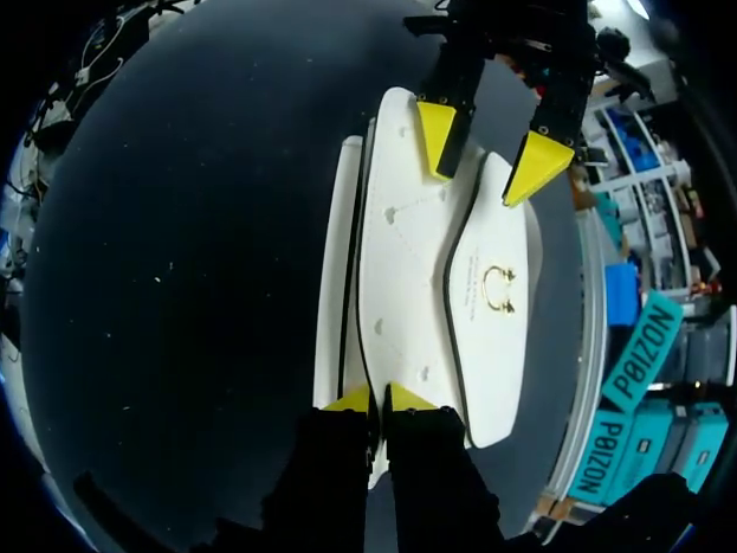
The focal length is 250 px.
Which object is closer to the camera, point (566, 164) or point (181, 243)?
point (566, 164)

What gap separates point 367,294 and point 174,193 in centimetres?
11.9

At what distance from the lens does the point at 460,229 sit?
0.131 meters

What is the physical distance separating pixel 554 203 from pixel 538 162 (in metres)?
0.318

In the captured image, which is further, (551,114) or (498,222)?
(498,222)

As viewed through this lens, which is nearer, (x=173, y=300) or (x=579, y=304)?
(x=173, y=300)

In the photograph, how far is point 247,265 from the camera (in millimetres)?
117

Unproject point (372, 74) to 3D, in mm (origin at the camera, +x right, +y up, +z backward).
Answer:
(0, 183, -172)

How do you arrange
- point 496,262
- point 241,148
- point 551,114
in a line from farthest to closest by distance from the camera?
point 496,262, point 241,148, point 551,114

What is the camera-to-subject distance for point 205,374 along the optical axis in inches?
3.90

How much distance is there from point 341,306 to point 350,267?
0.87 inches

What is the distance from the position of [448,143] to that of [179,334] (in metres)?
0.165

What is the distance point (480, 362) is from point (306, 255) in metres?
0.117

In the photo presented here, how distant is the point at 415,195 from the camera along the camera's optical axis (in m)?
0.117

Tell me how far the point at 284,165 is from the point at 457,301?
0.406ft

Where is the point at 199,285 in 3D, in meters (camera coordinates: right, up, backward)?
(-0.084, -0.004, -0.104)

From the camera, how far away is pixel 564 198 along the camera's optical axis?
34.2cm

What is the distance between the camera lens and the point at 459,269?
0.415 ft

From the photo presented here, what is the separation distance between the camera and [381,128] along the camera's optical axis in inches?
4.40

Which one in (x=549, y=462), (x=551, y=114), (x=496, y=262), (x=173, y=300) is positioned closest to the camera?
(x=551, y=114)

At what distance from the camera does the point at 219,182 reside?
4.47 inches

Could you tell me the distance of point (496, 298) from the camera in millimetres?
140

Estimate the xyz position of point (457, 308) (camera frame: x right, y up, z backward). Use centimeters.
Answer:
(4.6, -1.6, -12.5)
